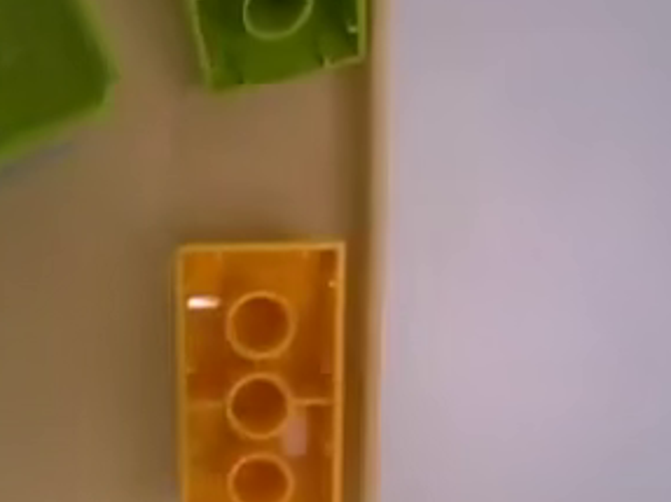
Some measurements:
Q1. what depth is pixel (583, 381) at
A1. 21.4 centimeters

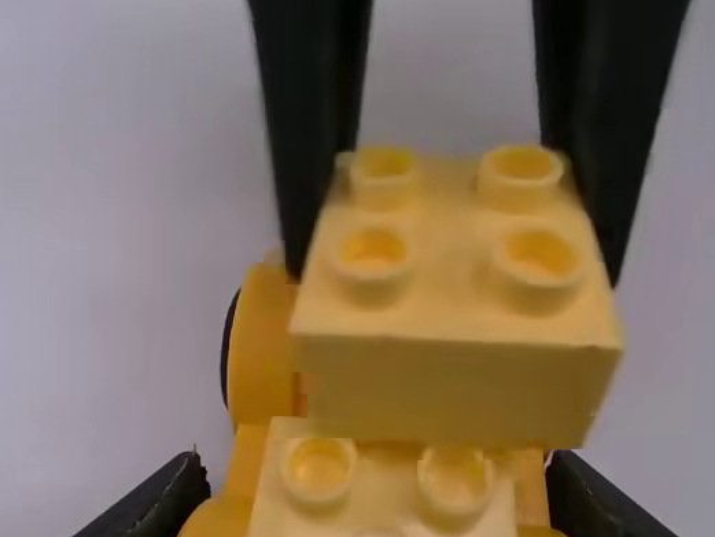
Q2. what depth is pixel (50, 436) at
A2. 11.0 centimeters

